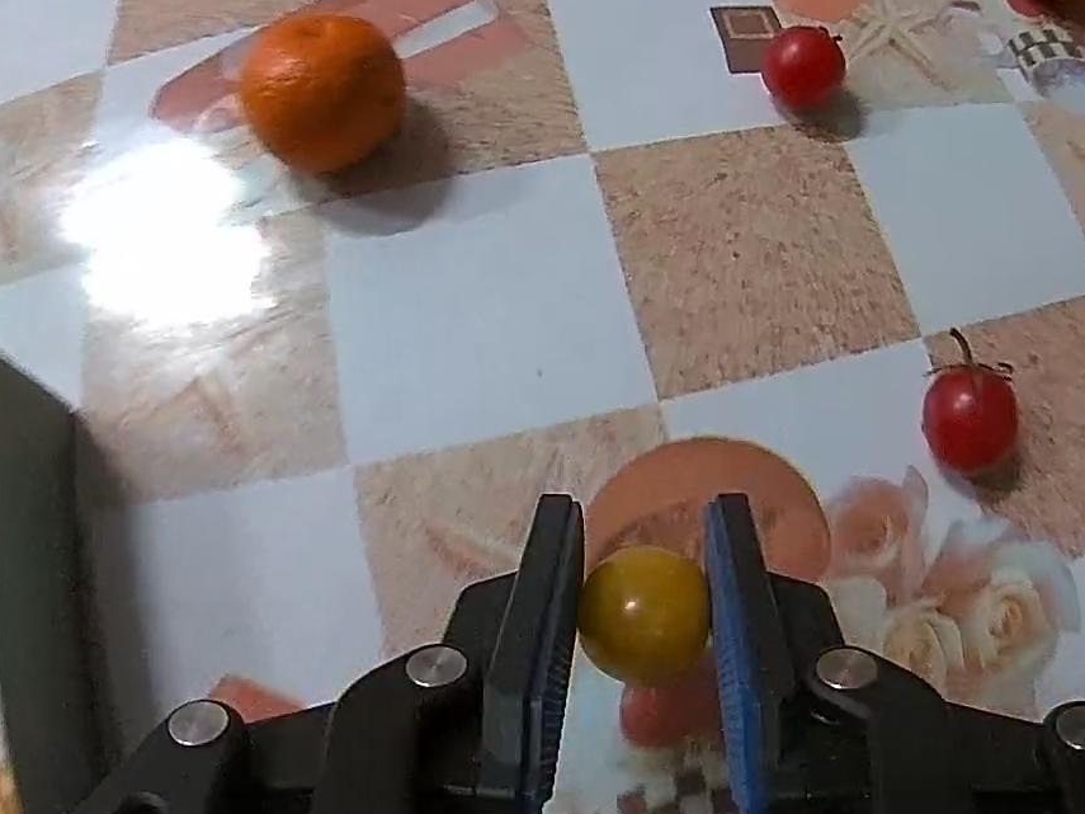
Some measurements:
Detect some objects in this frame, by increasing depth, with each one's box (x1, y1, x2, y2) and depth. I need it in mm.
1. red cherry tomato: [619, 660, 721, 749]; 142 mm
2. red cherry tomato: [921, 331, 1019, 474]; 155 mm
3. red cherry tomato: [761, 25, 846, 112]; 188 mm

